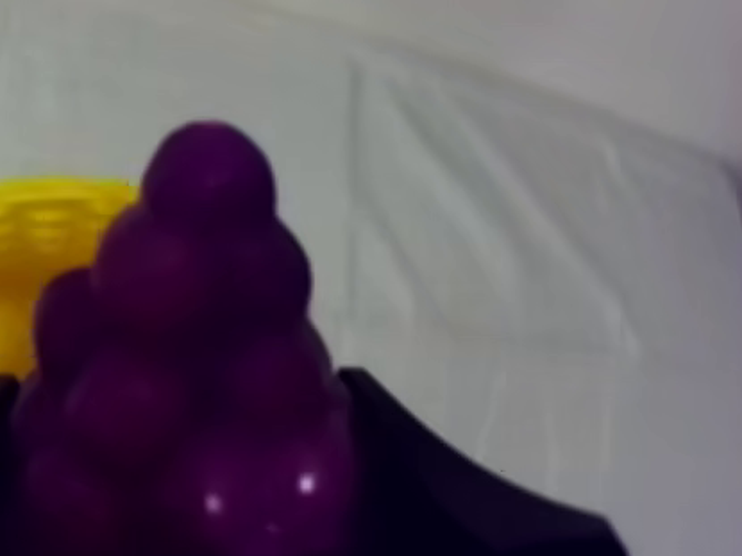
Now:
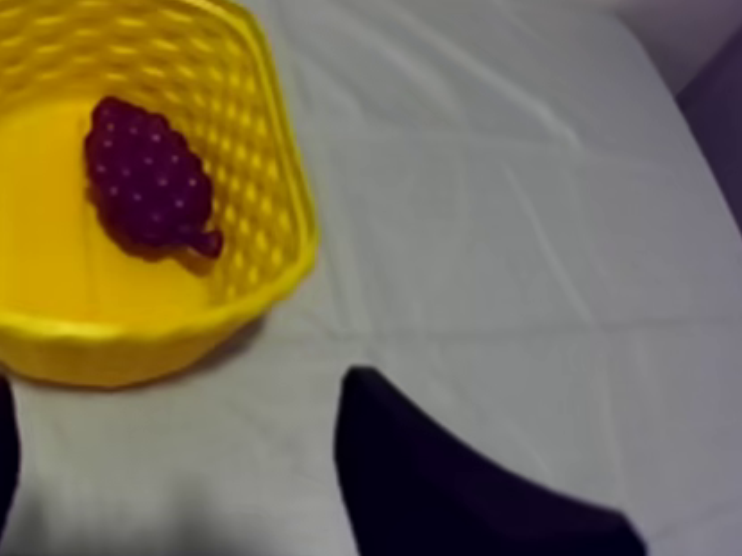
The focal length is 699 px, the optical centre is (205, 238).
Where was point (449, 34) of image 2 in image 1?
[540, 196]
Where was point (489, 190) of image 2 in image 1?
[520, 420]
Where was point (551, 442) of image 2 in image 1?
out of view
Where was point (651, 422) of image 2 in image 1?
out of view
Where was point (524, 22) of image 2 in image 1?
[626, 178]
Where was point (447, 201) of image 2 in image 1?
[472, 434]
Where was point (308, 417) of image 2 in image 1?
out of view
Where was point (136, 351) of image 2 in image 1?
out of view
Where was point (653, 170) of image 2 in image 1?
[699, 387]
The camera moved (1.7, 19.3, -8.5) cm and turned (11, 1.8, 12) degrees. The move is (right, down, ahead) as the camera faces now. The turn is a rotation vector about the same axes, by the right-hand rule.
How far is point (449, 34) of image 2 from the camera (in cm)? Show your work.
Same point in image 1: (540, 196)
Lens distortion: too large to triangulate
Depth by eye ≈ 57.6 cm
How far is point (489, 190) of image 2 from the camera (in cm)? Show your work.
Same point in image 1: (520, 420)
Lens distortion: too large to triangulate
Depth by eye ≈ 49.0 cm
